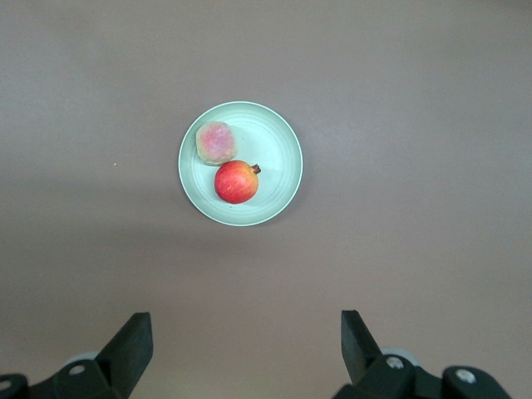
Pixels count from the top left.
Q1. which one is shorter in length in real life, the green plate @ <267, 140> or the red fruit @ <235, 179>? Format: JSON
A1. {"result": "red fruit"}

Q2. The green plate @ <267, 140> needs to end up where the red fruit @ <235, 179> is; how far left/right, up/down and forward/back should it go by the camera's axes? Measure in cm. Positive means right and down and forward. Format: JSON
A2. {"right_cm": -5.4, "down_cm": 7.6, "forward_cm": -5.9}

